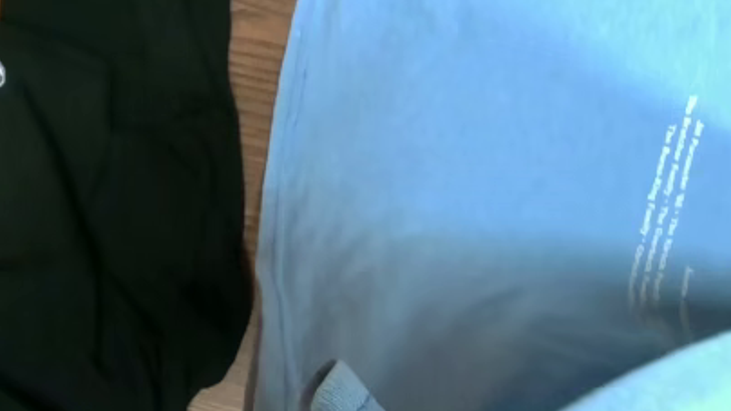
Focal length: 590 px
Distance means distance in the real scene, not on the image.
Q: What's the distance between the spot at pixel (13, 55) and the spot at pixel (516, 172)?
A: 0.317 m
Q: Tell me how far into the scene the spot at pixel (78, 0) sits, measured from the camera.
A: 0.362 m
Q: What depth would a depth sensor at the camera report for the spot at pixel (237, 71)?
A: 0.378 m
